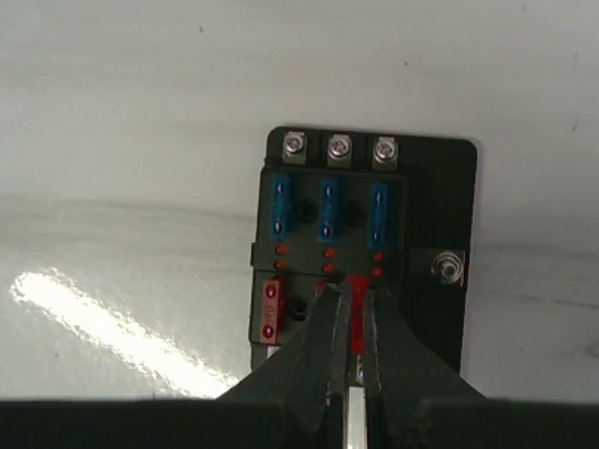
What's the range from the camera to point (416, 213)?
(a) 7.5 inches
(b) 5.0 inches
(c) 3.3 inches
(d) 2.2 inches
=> a
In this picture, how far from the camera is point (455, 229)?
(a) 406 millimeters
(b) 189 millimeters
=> b
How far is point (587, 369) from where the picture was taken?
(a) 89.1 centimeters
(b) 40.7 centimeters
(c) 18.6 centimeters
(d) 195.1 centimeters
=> c
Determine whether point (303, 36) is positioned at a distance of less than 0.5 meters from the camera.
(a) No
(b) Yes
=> b
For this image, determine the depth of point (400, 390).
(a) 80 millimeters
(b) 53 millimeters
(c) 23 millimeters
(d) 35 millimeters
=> a
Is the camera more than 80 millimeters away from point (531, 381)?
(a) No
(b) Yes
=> b
